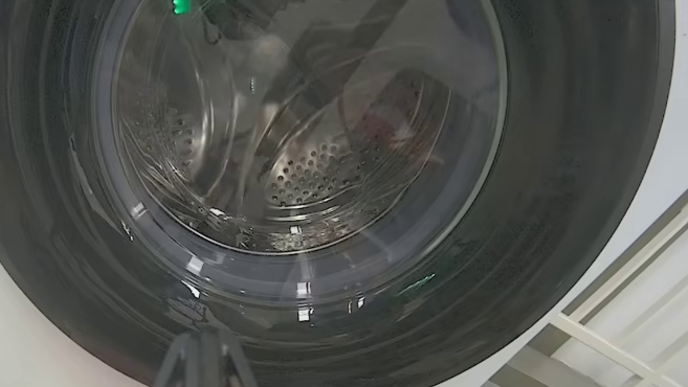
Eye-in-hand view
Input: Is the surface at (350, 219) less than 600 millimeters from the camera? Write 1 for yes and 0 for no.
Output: 1
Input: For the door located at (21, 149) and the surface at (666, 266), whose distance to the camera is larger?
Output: surface at (666, 266)
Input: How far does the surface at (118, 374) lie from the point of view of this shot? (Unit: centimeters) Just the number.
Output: 41.1
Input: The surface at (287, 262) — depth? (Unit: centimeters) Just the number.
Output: 42.6
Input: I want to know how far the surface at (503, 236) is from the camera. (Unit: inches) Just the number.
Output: 15.4
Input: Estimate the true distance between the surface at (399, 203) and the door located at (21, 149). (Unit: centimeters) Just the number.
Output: 27.9
